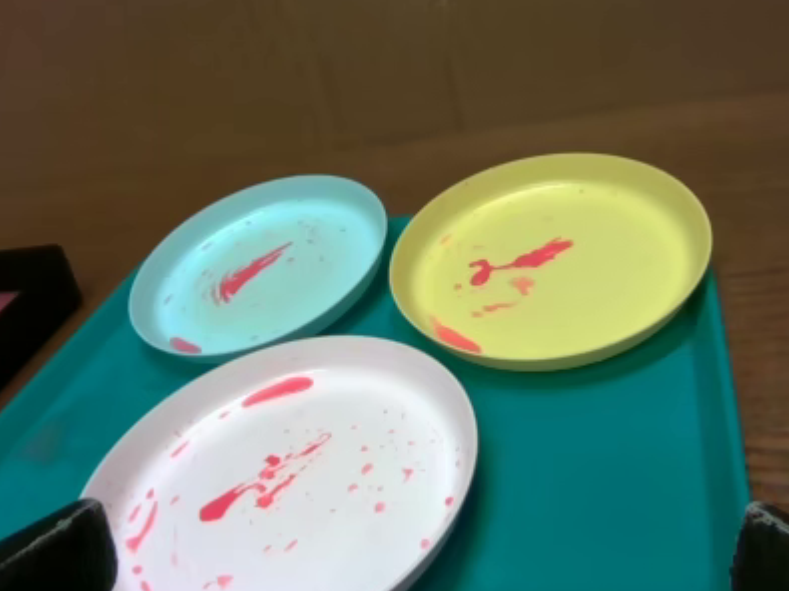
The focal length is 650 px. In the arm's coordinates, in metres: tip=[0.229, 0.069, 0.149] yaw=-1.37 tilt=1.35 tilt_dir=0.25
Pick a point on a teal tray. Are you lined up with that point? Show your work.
Teal tray: pixel (578, 572)
Spot straight below the gripper: below the picture
Gap right in the picture ≈ 0.027 m
Gap up in the picture ≈ 0.080 m
Picture right, in the arm's axes = (cos(yaw), sin(yaw)) = (cos(-1.37), sin(-1.37)) = (0.199, -0.980)
Picture up, in the arm's axes = (-sin(yaw), cos(yaw)) = (0.980, 0.199)
Move = gap right × picture right + gap up × picture up = 0.027 × (0.199, -0.980) + 0.080 × (0.980, 0.199) = (0.084, -0.011) m
Goal = tip + move = (0.229, 0.069) + (0.084, -0.011) = (0.313, 0.058) m
Distance to move = √(0.084² + (-0.011)²) = 0.085 m
Lined up (within 0.02 m)? 0.085 ≥ 0.02, so no
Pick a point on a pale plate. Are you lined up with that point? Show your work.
Pale plate: pixel (280, 484)
Spot straight below the gripper: below the picture
Gap right in the picture ≈ -0.101 m
Gap up in the picture ≈ 0.134 m
Picture right, in the arm's axes = (cos(yaw), sin(yaw)) = (cos(-1.37), sin(-1.37)) = (0.199, -0.980)
Picture up, in the arm's axes = (-sin(yaw), cos(yaw)) = (0.980, 0.199)
Move = gap right × picture right + gap up × picture up = -0.101 × (0.199, -0.980) + 0.134 × (0.980, 0.199) = (0.111, 0.126) m
Goal = tip + move = (0.229, 0.069) + (0.111, 0.126) = (0.340, 0.195) m
Distance to move = √(0.111² + 0.126²) = 0.168 m
Lined up (within 0.02 m)? 0.168 ≥ 0.02, so no
